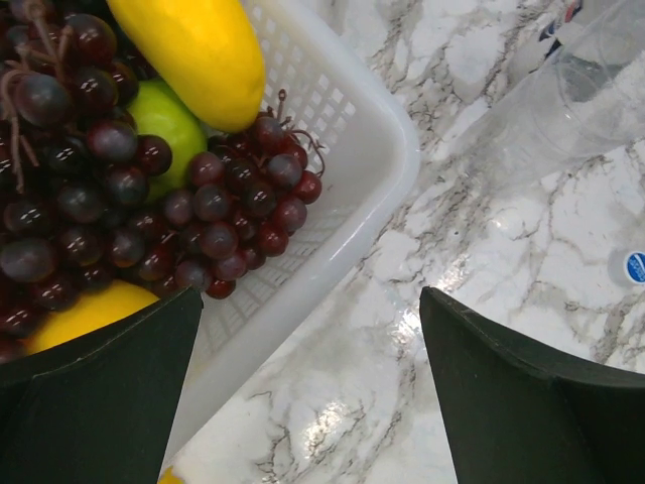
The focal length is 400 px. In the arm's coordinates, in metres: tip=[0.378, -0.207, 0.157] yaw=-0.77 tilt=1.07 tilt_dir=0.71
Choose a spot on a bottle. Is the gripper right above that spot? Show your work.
Bottle: at (576, 110)
Spot straight below the gripper: (299, 301)
Gap right in the image ≈ 0.139 m
Gap up in the image ≈ 0.097 m
Image right, in the arm's axes = (cos(yaw), sin(yaw)) = (cos(-0.77), sin(-0.77)) = (0.718, -0.696)
Image up, in the arm's axes = (-sin(yaw), cos(yaw)) = (0.696, 0.718)
Move = gap right * image right + gap up * image up = 0.139 * (0.718, -0.696) + 0.097 * (0.696, 0.718) = (0.167, -0.027) m
New position = tip + move = (0.378, -0.207) + (0.167, -0.027) = (0.545, -0.234) m
Distance to move = sqrt(0.167^2 + (-0.027)^2) = 0.169 m
Lined up (within 0.02 m)? 0.169 >= 0.02, so no
